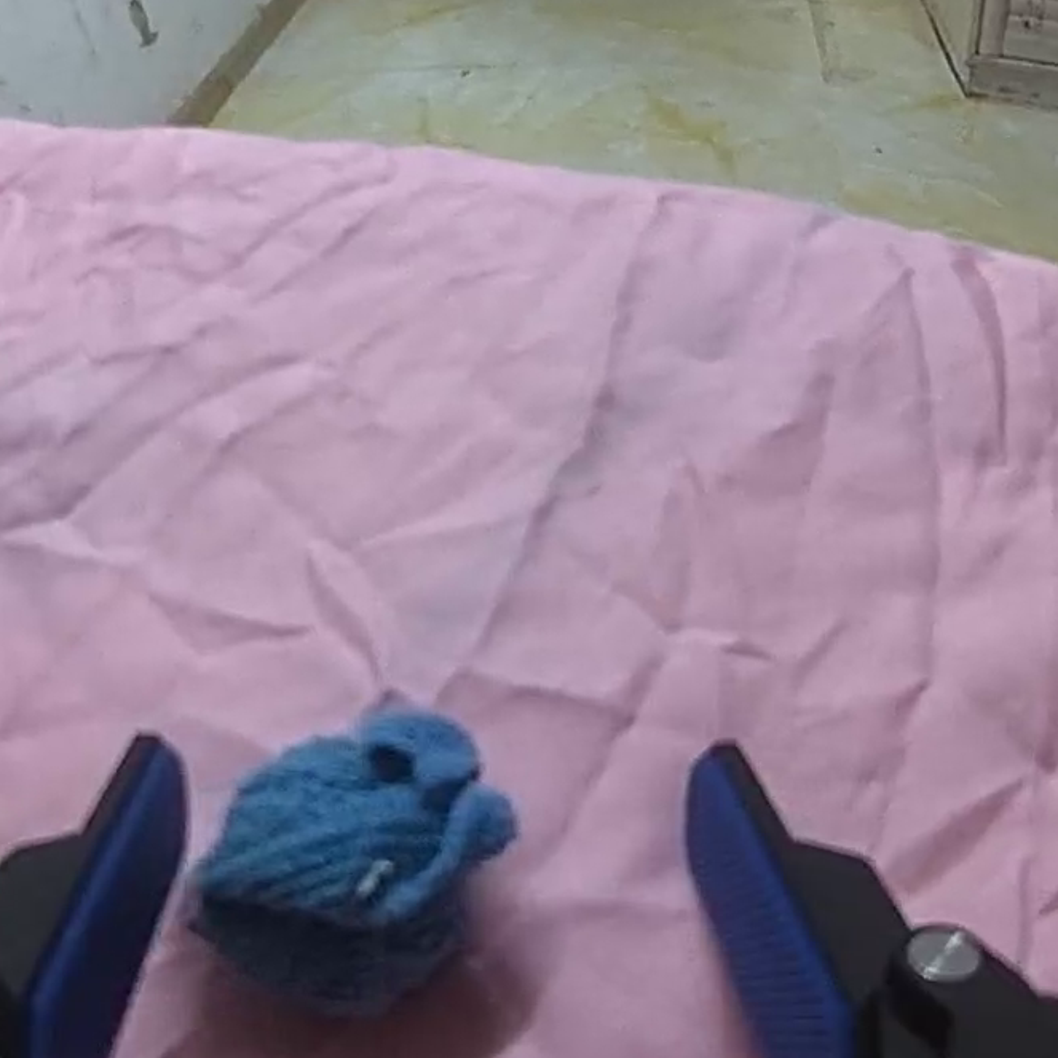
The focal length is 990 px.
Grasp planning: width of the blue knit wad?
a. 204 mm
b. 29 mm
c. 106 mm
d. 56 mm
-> b.
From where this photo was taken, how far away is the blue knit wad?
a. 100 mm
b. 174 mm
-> a.
